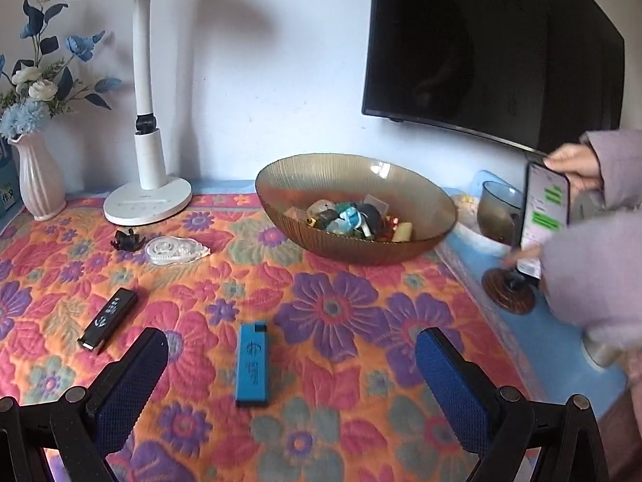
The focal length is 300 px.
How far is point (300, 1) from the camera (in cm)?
39.1
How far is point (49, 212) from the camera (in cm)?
40.9
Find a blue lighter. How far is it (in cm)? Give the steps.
Pixel: (253, 364)
Edges: (236, 362), (268, 362)
Apparent size = 268 − 236 = 32 px
Actual size ≈ 2.5 cm
Depth = focal length × actual size / apparent size = 300 × 2.5 / 32 = 23.4 cm
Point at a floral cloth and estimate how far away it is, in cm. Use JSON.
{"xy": [334, 303], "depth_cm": 29.7}
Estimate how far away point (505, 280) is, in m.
0.332
